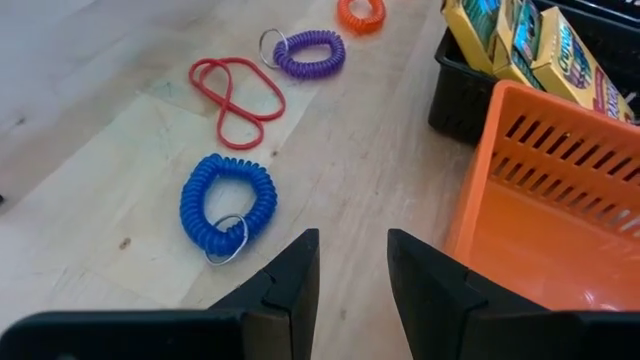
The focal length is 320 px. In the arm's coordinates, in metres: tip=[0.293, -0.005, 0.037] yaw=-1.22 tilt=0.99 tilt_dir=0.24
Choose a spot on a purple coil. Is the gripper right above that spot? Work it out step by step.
Purple coil: at (311, 52)
Where the gripper would land: (329, 283)
Offset right in the image ~ -0.013 m
Offset up in the image ~ 0.166 m
Image right, in the arm's axes = (cos(yaw), sin(yaw)) = (cos(-1.22), sin(-1.22)) = (0.344, -0.939)
Image up, in the arm's axes = (-sin(yaw), cos(yaw)) = (0.939, 0.344)
Move = offset right * image right + offset up * image up = -0.013 * (0.344, -0.939) + 0.166 * (0.939, 0.344) = (0.151, 0.069) m
Target = tip + move = (0.293, -0.005) + (0.151, 0.069) = (0.444, 0.064) m
Distance to move = sqrt(0.151**2 + 0.069**2) = 0.166 m
Lined up (within 0.02 m)? 0.166 >= 0.02, so no
